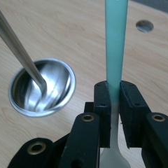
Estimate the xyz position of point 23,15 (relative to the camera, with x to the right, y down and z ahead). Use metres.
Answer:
(-0.179, -0.205, 0.472)

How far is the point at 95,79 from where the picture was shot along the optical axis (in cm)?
34.0

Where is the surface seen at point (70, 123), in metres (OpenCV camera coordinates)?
(-0.024, 0.077, 0.298)

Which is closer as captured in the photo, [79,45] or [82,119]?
[82,119]

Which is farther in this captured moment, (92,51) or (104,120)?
(92,51)

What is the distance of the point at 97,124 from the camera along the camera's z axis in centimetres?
6.5

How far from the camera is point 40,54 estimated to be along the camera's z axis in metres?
0.392

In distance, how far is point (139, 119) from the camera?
7.4cm

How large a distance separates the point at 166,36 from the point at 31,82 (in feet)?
1.161

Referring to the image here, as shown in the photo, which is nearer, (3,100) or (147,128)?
(147,128)

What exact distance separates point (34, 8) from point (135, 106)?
1.674 feet

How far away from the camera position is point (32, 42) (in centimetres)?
41.5

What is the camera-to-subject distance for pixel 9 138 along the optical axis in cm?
29.9

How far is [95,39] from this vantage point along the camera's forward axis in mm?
397

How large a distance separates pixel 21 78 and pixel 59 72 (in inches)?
3.32

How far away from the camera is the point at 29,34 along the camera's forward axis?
0.429 meters

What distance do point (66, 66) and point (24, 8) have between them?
268 mm

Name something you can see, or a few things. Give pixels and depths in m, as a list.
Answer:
- teal handle (116, 38): 0.078 m
